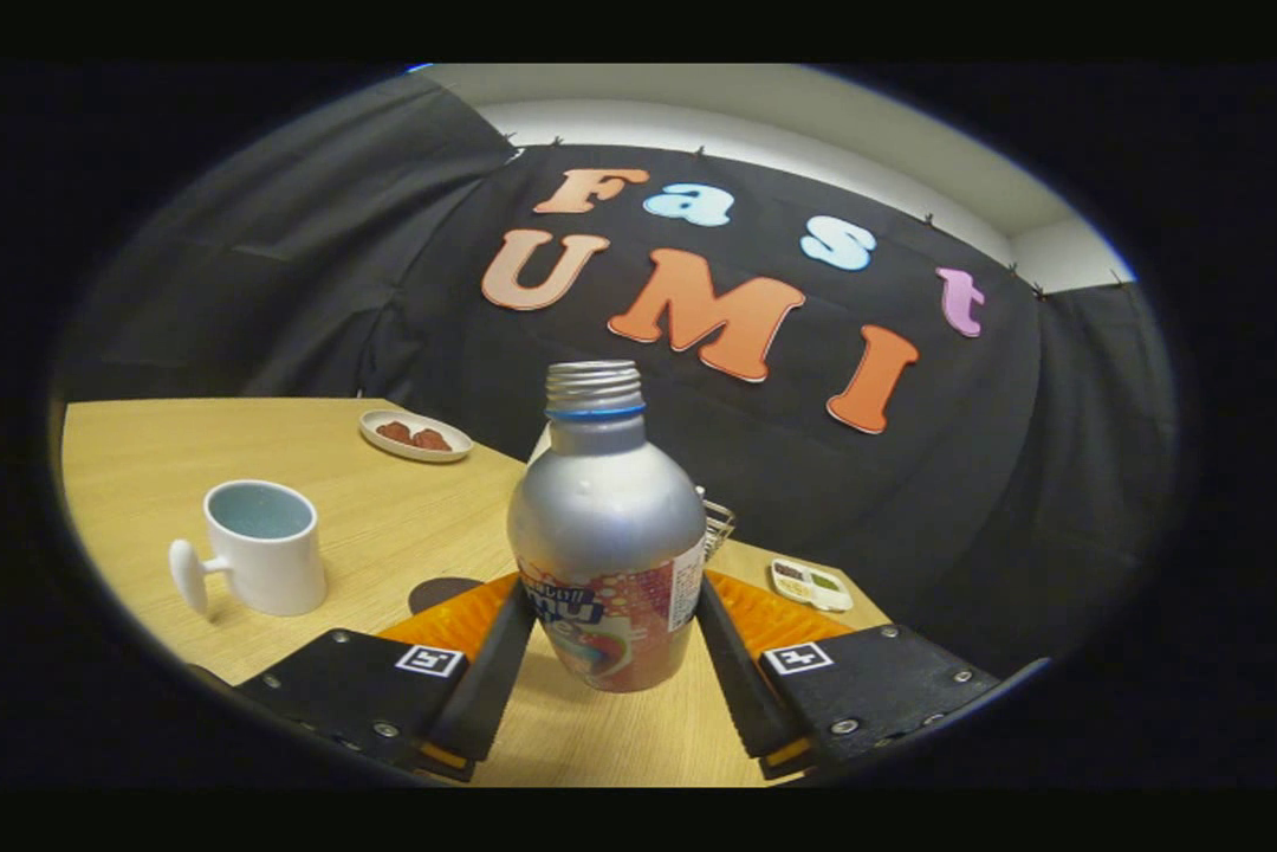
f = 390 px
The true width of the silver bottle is 61 millimeters.
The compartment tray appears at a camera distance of 582 millimeters.
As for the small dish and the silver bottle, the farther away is the small dish.
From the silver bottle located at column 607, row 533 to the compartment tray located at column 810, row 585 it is 663 millimeters.
